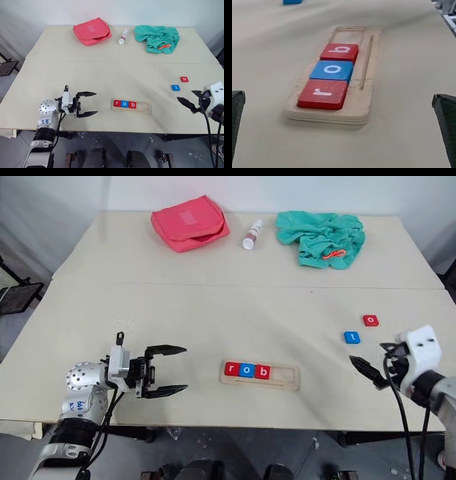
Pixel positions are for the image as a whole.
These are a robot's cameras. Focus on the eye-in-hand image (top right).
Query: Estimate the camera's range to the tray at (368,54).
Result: approx. 254 millimeters
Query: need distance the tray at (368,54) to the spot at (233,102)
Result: approx. 180 millimeters
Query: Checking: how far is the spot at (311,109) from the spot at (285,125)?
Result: approx. 20 millimeters
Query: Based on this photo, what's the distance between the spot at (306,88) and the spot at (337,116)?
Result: approx. 34 millimeters
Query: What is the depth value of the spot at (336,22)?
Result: approx. 343 millimeters
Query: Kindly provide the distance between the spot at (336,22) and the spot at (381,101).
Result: approx. 170 millimeters
